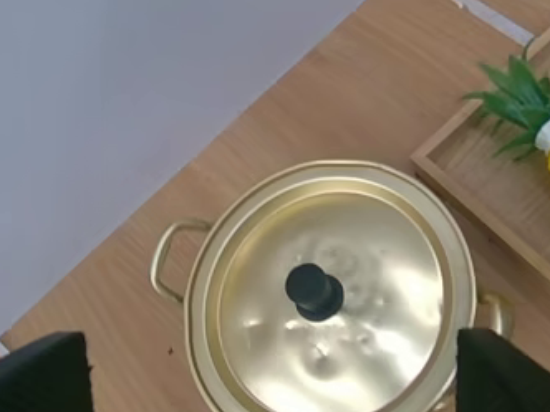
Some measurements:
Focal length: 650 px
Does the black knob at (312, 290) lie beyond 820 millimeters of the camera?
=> No.
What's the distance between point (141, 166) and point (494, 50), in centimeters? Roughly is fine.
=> The distance is about 28 centimeters.
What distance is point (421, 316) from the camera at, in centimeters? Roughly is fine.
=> Estimated at 34 centimeters.
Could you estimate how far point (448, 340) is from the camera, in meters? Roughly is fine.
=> Close to 0.33 meters.
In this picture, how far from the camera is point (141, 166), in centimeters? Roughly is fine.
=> The camera is 51 centimeters from point (141, 166).
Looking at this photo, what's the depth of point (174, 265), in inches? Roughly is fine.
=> The depth is 20 inches.
